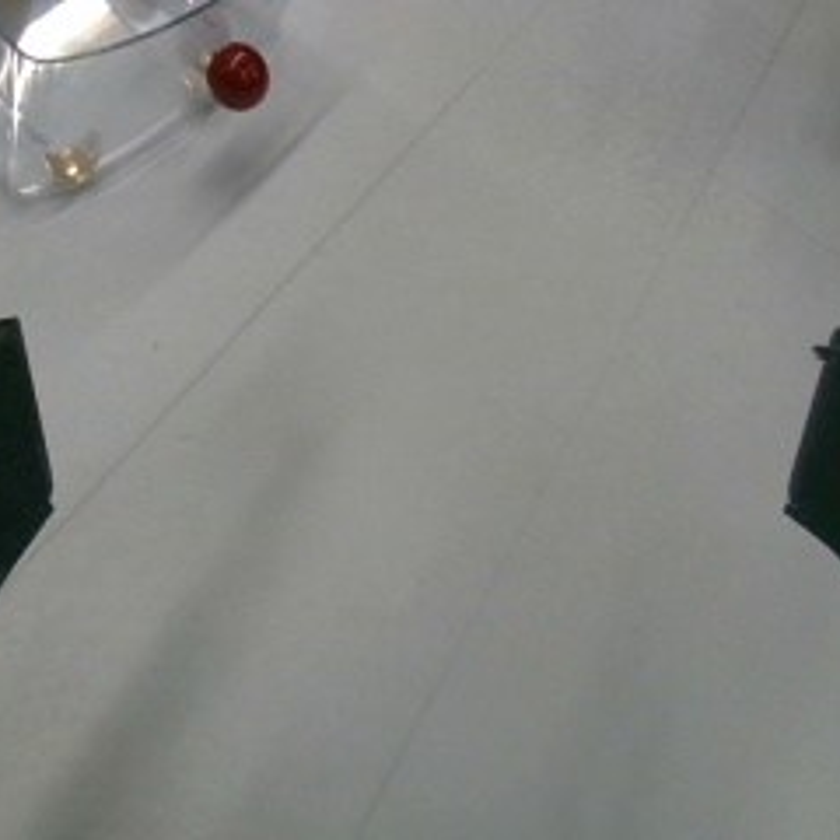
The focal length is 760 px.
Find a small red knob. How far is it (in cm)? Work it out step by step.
Pixel: (236, 64)
Opposite edges: (208, 77), (267, 77)
Size in pixels = 267 - 208 = 59 px
Actual size ≈ 1.6 cm
Depth = focal length * actual size / size in pixels = 760 * 1.6 / 59 = 20.6 cm
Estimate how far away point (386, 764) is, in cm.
16.5
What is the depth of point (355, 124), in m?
0.249
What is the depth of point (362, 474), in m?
0.195
